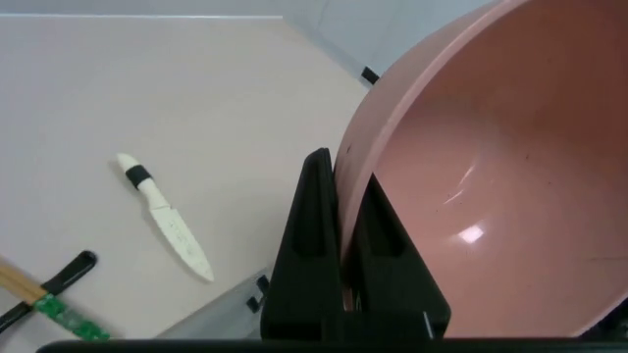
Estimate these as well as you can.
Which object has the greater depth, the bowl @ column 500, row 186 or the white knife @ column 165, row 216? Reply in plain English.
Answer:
Checking the bowl @ column 500, row 186 against the white knife @ column 165, row 216, the farther from the camera turns out to be the white knife.
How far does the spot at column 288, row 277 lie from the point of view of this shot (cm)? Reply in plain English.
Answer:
From the viewpoint of this photo, the spot at column 288, row 277 is 7.0 centimeters away.
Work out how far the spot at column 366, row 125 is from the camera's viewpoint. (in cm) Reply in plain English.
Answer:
The range from the camera to the spot at column 366, row 125 is 9.4 centimeters.
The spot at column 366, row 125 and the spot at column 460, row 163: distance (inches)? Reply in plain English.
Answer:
The spot at column 366, row 125 and the spot at column 460, row 163 are 3.5 inches apart.
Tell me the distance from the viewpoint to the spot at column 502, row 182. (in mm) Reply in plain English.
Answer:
The spot at column 502, row 182 appears at a camera distance of 163 millimeters.
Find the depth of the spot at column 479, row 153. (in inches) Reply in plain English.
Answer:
The z-distance from the camera to the spot at column 479, row 153 is 6.3 inches.
